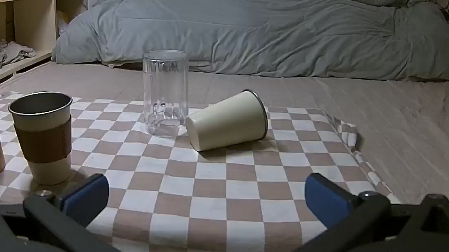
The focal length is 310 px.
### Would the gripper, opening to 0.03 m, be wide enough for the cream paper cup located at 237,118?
No

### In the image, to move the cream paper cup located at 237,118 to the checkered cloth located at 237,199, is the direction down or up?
Down

